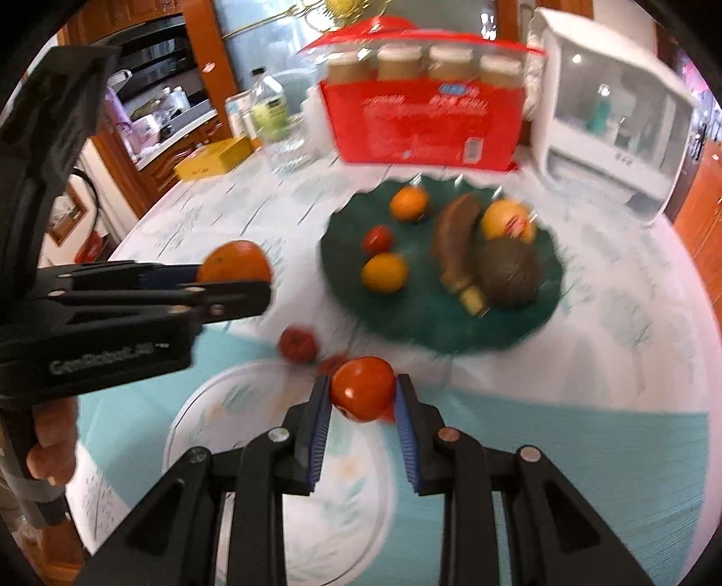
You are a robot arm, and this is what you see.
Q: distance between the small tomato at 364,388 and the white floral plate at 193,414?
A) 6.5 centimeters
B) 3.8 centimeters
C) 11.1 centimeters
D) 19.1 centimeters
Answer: D
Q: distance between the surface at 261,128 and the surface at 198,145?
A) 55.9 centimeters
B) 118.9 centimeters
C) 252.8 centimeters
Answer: B
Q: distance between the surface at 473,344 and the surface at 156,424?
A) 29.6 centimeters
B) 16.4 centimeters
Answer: A
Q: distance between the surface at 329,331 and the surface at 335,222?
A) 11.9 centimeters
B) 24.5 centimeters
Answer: A
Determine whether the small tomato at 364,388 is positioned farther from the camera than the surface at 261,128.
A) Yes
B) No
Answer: B
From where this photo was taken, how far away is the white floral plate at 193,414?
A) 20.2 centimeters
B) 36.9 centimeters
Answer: A
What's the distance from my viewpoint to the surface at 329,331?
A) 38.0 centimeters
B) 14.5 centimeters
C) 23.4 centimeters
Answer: C
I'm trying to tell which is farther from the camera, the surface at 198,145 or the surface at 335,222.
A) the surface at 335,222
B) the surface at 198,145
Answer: B
